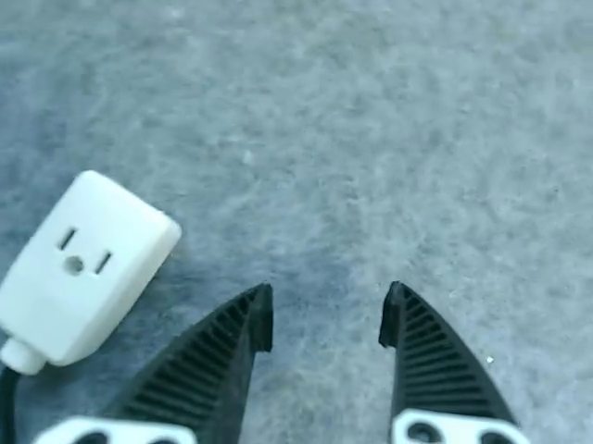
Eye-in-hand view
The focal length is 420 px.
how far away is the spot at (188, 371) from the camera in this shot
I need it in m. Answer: 0.091
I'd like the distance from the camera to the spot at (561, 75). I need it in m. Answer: 0.162
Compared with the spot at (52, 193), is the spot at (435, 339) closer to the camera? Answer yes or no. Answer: yes
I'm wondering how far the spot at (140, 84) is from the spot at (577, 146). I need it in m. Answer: 0.159
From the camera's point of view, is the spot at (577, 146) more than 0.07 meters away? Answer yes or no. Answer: yes
